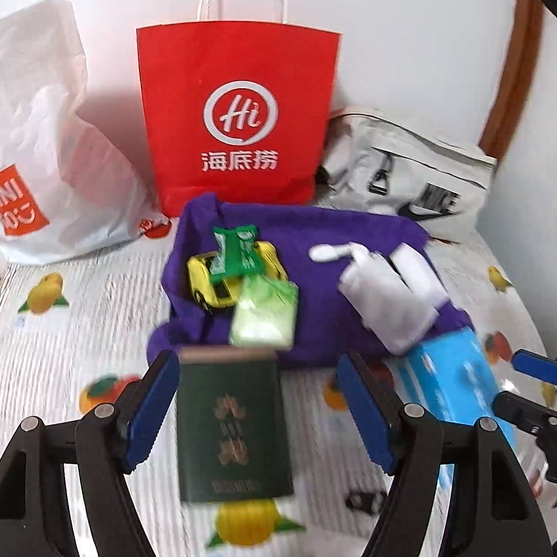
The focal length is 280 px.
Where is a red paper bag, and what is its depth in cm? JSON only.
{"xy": [237, 98], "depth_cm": 26.2}
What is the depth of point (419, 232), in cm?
36.9
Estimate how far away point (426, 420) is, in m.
0.065
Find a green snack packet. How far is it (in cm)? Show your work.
Position in the image: (264, 314)
Opposite edges: (235, 309), (296, 315)
Span in the image = sqrt((296 - 235)^2 + (315 - 309)^2) = 61 px
True span ≈ 5.7 cm
Distance from the camera = focal length * true span / span in the image = 280 * 5.7 / 61 = 26.2 cm
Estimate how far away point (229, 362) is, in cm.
20.1
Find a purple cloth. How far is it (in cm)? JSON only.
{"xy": [330, 328], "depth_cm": 29.3}
